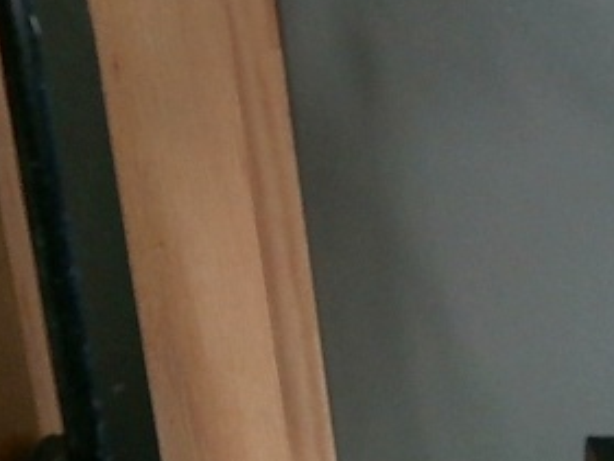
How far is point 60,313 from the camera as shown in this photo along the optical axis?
0.390 feet

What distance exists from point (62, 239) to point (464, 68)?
0.277m

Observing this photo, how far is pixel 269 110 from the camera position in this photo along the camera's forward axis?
378mm

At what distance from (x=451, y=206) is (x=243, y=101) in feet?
0.347

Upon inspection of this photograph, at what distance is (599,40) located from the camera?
0.336 metres

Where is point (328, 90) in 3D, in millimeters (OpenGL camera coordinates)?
(11, 66, -395)

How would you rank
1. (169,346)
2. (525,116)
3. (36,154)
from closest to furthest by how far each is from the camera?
(36,154) → (169,346) → (525,116)

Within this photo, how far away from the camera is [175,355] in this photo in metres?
0.199

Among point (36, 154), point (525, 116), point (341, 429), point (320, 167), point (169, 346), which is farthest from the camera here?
point (341, 429)

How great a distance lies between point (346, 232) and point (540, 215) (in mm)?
95

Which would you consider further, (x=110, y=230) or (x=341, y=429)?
(x=341, y=429)

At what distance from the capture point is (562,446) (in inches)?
15.26

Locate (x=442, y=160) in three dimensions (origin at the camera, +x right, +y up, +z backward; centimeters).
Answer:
(6.2, 3.2, -37.9)

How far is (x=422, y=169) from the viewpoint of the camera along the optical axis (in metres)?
0.384

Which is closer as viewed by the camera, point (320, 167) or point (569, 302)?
point (569, 302)

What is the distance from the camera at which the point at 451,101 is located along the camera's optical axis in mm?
370

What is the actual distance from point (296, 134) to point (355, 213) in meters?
0.048

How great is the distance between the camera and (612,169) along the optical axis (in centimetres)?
34.7

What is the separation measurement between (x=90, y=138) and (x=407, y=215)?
11.13 inches

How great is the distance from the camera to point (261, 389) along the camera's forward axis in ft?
0.773

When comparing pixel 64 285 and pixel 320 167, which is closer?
pixel 64 285

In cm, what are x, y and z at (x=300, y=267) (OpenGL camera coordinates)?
(-0.2, -1.7, -40.5)

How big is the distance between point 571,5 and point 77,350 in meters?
0.282
